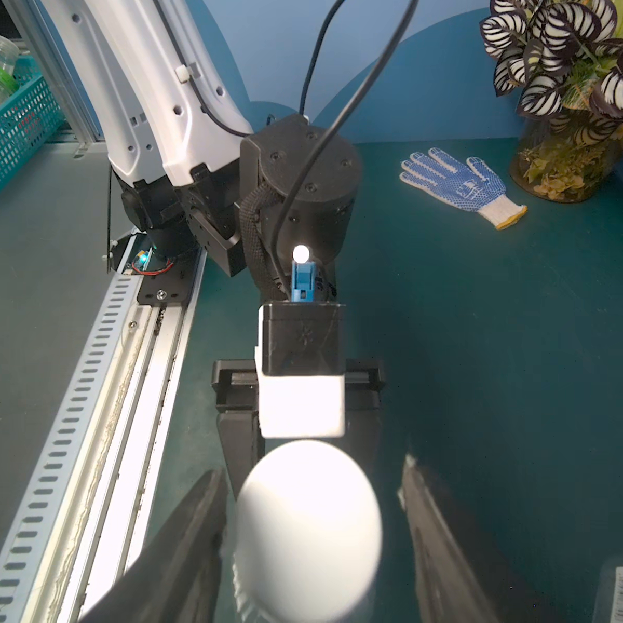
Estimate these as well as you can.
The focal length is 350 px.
Tell me the sideways offset of the white cap @ (310, 527) relative to the end effector. I need it in mm. Use signs: + is right.
-5

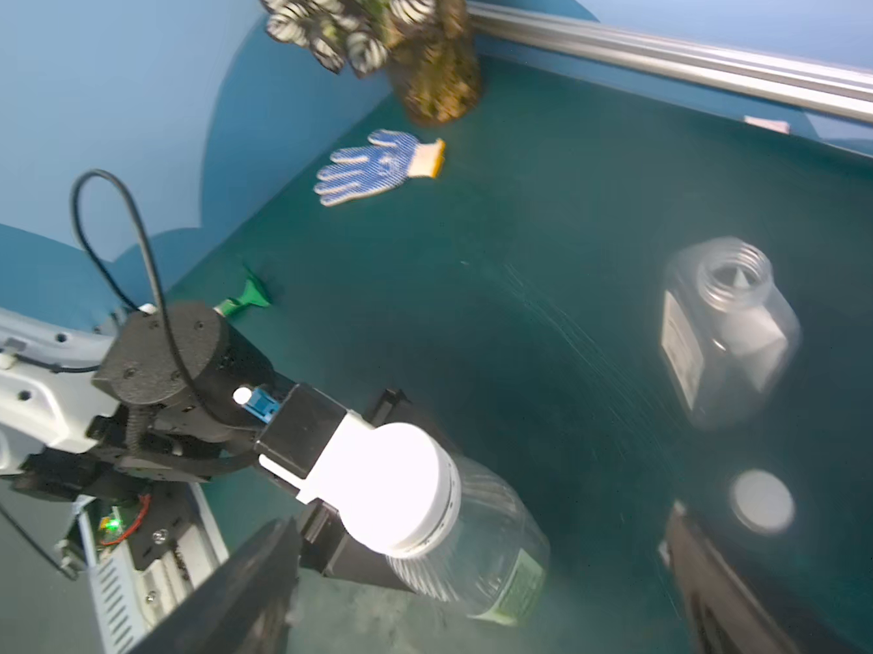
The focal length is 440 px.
Tell me the sideways offset of the loose cap @ (763, 502) relative to the end effector. I need it in mm. Positive means right.
+208

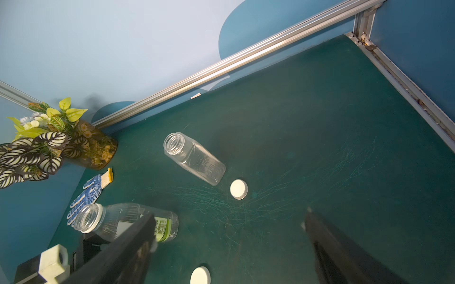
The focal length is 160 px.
Tell me the sideways offset of the square bottle relative to the end effector. I need it in mm. Use signs: + is right.
-62

